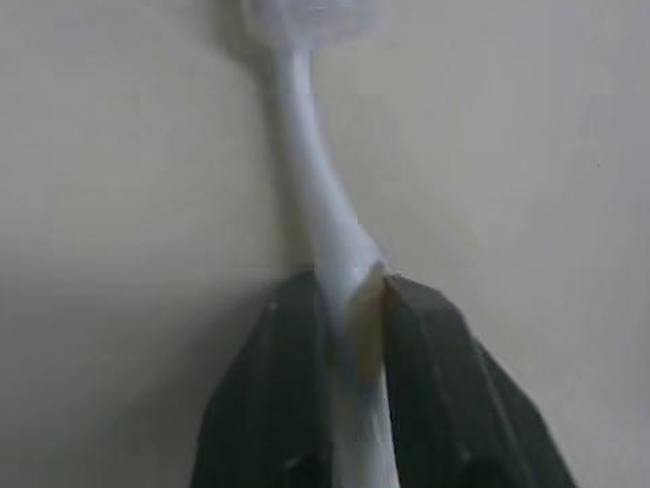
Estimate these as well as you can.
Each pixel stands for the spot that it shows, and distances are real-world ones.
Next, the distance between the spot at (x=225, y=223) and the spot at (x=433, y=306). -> 4.0 cm
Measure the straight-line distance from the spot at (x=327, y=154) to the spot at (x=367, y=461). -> 5.4 cm
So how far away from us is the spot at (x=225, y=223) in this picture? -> 9.6 cm
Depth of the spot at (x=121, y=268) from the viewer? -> 9.2 cm
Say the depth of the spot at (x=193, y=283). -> 9.4 cm
